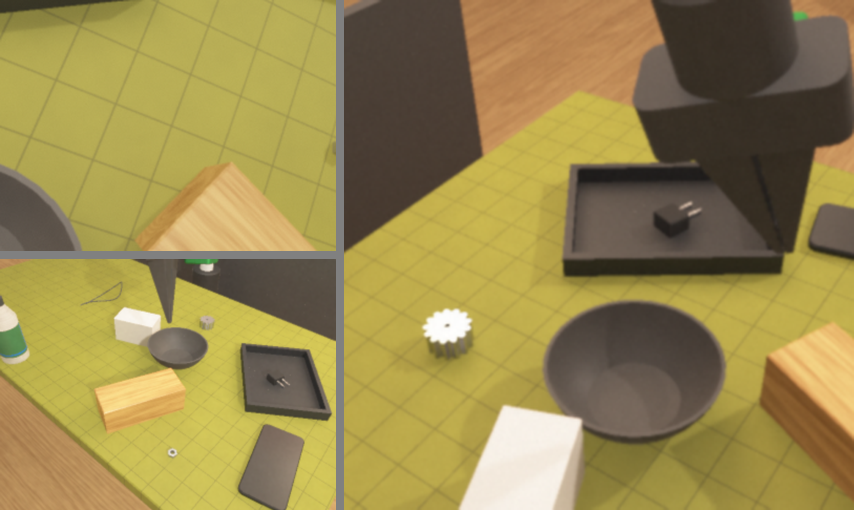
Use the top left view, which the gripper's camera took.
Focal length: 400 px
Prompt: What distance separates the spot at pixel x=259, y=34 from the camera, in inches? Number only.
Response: 10.6

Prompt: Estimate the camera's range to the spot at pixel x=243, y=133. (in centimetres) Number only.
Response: 25.7

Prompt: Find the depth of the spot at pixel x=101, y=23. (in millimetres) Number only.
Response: 252

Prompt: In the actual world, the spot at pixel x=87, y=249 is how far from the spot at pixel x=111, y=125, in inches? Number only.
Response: 2.9

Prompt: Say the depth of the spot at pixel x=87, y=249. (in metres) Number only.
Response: 0.230

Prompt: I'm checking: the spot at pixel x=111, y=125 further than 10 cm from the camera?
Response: Yes

